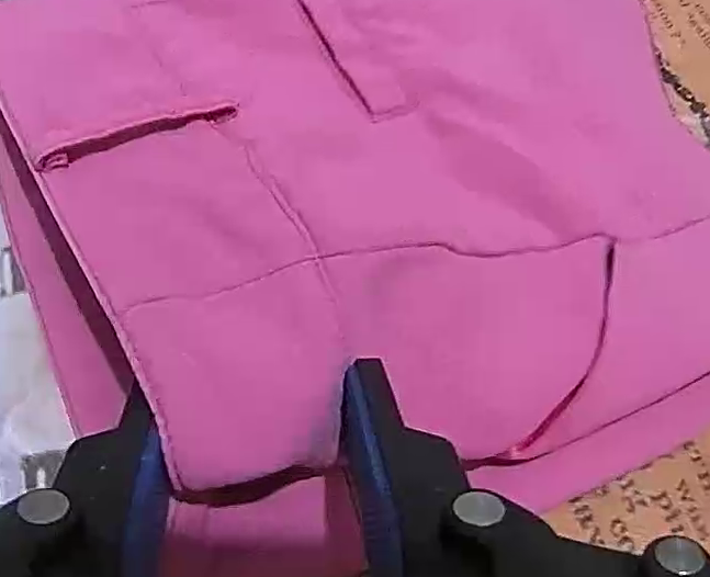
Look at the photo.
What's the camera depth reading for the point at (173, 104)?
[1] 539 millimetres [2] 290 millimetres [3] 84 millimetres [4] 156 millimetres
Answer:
4
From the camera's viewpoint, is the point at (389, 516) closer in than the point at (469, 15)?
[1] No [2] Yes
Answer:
2
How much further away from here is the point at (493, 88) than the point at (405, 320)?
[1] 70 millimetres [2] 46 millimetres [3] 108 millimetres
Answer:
2
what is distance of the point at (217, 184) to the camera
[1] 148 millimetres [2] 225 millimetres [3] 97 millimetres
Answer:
1
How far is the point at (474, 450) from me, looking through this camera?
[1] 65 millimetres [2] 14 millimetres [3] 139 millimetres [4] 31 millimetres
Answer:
3
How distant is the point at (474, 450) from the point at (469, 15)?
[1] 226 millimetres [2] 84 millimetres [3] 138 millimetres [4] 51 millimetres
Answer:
3
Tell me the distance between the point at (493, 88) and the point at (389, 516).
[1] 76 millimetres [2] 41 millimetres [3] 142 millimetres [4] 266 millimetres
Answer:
3
